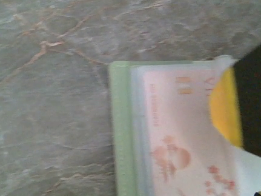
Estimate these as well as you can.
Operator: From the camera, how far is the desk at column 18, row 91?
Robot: Around 15.6 centimeters.
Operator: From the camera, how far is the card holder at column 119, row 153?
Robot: Around 15.0 centimeters.
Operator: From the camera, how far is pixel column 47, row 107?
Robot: Around 15.5 centimeters.
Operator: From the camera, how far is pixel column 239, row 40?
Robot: Around 17.9 centimeters.
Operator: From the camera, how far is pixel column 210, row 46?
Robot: Around 17.6 centimeters.
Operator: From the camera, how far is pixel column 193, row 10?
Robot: Around 18.3 centimeters.
